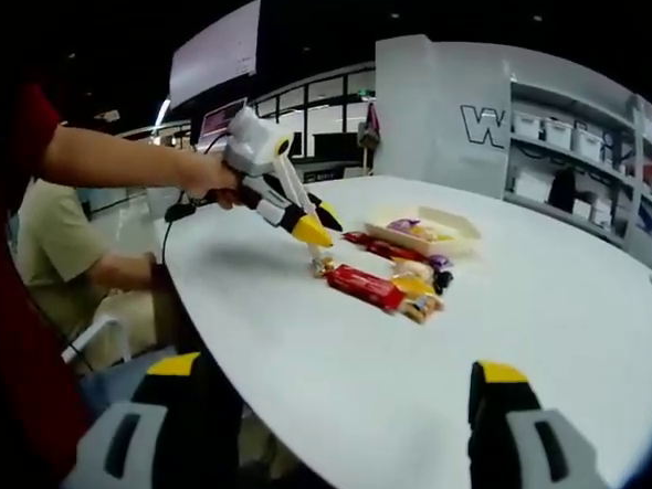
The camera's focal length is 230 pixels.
[request] Tell me which of point <397, 174> and point <421, 290> is more distant from the lens.
[reply] point <397, 174>
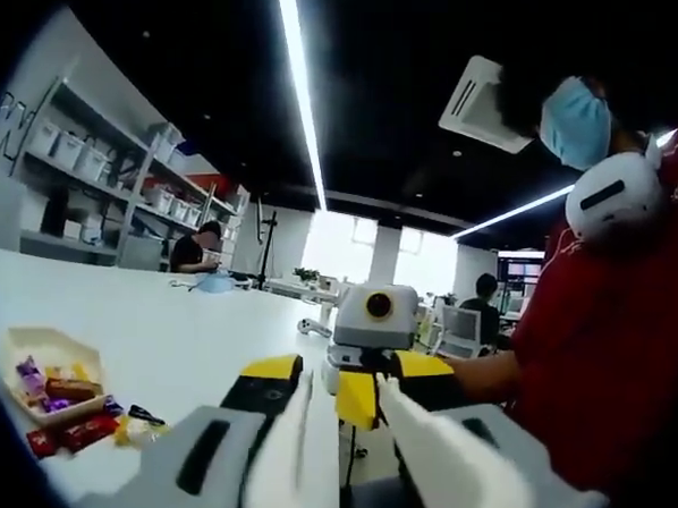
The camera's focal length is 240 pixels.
[request] Tell me which of point <338, 176> and point <289, 216> is more distant from the lens.
[reply] point <289, 216>
